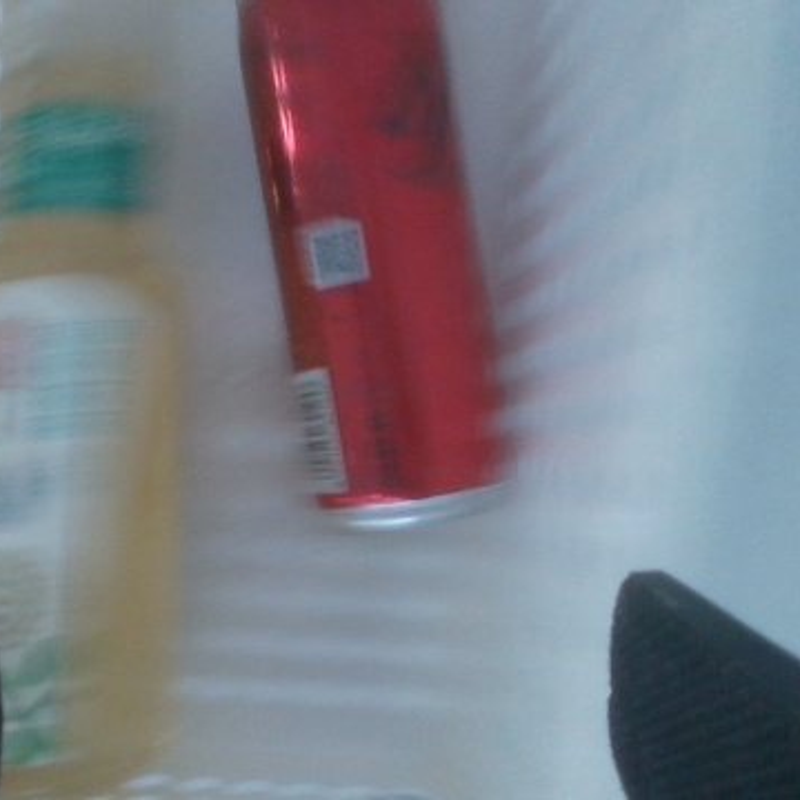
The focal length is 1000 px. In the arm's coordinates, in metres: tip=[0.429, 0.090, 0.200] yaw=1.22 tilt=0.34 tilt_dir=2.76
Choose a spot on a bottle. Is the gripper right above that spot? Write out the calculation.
Bottle: pixel (54, 470)
Spot straight below the gripper: (282, 492)
Offset right in the image ≈ -0.049 m
Offset up in the image ≈ 0.015 m
Image right, in the arm's axes = (cos(yaw), sin(yaw)) = (cos(1.22), sin(1.22)) = (0.344, 0.939)
Image up, in the arm's axes = (-sin(yaw), cos(yaw)) = (-0.939, 0.344)
Move = offset right * image right + offset up * image up = -0.049 * (0.344, 0.939) + 0.015 * (-0.939, 0.344) = (-0.031, -0.041) m
Target = tip + move = (0.429, 0.090) + (-0.031, -0.041) = (0.398, 0.049) m
Distance to move = sqrt((-0.031)^2 + (-0.041)^2) = 0.051 m
Lined up (within 0.02 m)? 0.051 >= 0.02, so no
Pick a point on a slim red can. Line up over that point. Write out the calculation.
Slim red can: pixel (345, 65)
Spot straight below the gripper: (282, 492)
Offset right in the image ≈ 0.019 m
Offset up in the image ≈ 0.106 m
Image right, in the arm's axes = (cos(yaw), sin(yaw)) = (cos(1.22), sin(1.22)) = (0.344, 0.939)
Image up, in the arm's axes = (-sin(yaw), cos(yaw)) = (-0.939, 0.344)
Move = offset right * image right + offset up * image up = 0.019 * (0.344, 0.939) + 0.106 * (-0.939, 0.344) = (-0.093, 0.054) m
Target = tip + move = (0.429, 0.090) + (-0.093, 0.054) = (0.336, 0.144) m
Distance to move = sqrt((-0.093)^2 + 0.054^2) = 0.108 m
Lined up before moving (within 0.02 m)? 0.108 >= 0.02, so no
